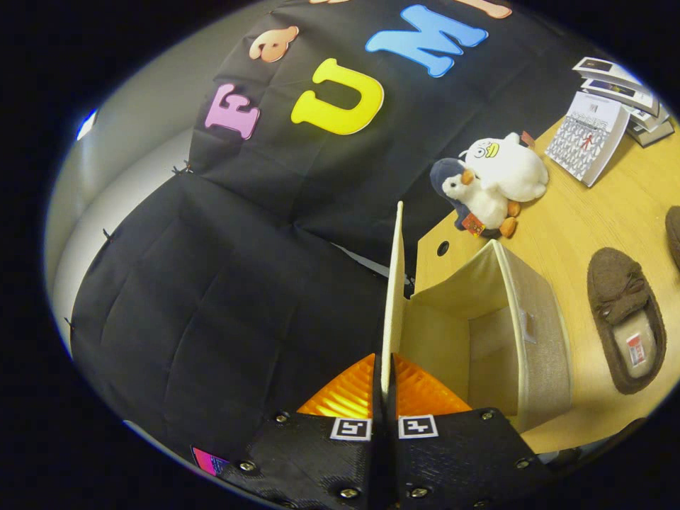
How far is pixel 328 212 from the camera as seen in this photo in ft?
3.311

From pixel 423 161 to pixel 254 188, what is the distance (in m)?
0.766

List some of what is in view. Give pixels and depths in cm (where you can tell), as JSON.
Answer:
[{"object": "box", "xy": [540, 353], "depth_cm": 14.1}, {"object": "table", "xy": [603, 212]}]

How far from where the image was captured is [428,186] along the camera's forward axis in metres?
0.771

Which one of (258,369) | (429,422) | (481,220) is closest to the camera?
(429,422)

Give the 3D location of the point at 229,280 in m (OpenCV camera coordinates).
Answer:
(-0.438, 0.105, 0.833)

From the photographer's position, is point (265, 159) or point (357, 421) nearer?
point (357, 421)

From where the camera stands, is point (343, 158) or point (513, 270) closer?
point (513, 270)

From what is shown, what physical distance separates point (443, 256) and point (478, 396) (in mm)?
498

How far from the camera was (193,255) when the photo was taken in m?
0.822

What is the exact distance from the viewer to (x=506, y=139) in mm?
362

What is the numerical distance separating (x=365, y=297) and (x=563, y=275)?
0.817 meters

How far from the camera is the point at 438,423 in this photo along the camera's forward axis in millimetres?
56

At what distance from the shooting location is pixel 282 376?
699mm

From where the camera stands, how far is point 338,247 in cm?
113.3

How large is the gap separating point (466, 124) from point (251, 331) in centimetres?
108.7

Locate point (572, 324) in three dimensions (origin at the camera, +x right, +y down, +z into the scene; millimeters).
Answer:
(331, 116, 193)

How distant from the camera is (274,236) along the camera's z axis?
1.016 metres
